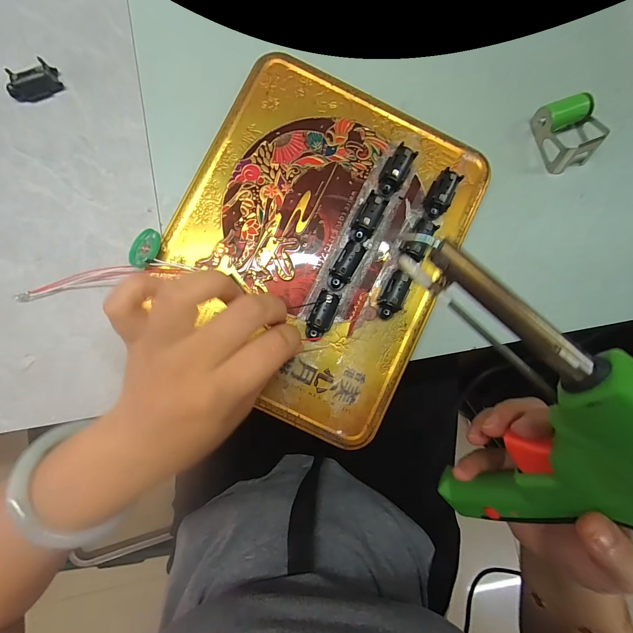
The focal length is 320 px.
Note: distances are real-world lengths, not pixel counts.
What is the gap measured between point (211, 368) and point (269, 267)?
102 mm

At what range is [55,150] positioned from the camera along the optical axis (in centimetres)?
23.2

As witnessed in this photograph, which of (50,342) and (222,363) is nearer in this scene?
(222,363)

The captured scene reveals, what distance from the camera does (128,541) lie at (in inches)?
28.49

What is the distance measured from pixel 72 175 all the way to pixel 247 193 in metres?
0.13

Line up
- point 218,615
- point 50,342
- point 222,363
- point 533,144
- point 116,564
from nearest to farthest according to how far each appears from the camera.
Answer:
1. point 222,363
2. point 218,615
3. point 50,342
4. point 533,144
5. point 116,564

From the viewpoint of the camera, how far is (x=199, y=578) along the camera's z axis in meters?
0.30

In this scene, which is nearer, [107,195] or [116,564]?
[107,195]

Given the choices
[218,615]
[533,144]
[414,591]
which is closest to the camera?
[218,615]

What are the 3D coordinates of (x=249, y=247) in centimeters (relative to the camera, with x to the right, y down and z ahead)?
(-4.7, -4.8, 22.0)

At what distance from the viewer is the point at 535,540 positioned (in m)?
0.20

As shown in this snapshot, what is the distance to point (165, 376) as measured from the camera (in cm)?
13.8

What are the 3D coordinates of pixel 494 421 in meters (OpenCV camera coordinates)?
(0.099, 0.059, 0.177)

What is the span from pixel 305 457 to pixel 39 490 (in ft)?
0.93

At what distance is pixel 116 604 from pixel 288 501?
25.27 inches

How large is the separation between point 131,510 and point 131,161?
2.732 ft

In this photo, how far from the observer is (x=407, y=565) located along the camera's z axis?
0.31 m

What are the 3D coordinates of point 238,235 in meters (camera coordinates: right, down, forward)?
(-0.054, -0.057, 0.221)

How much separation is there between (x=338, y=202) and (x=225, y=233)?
0.271 ft

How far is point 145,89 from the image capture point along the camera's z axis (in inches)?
9.29

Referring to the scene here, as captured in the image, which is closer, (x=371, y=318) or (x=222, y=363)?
(x=222, y=363)

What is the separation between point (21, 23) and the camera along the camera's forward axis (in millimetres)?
232

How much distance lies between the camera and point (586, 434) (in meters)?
0.13
